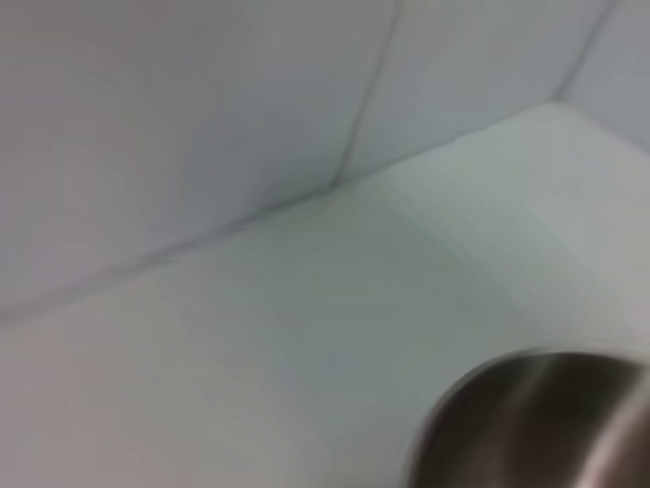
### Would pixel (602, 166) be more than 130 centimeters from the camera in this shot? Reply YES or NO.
NO

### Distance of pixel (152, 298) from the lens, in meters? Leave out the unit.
0.350

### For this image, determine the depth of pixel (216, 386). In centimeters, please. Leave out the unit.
32.0

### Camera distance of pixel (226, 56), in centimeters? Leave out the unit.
32.4

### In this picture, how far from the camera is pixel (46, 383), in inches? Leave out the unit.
11.7

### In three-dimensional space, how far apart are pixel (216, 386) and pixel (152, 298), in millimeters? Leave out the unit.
67

